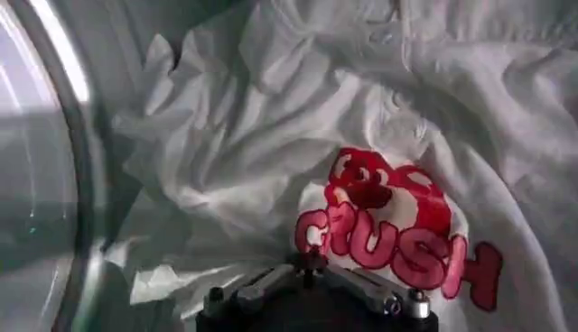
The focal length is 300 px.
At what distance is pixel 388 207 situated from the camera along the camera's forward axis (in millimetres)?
159

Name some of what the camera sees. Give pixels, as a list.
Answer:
- clothes [298, 153]
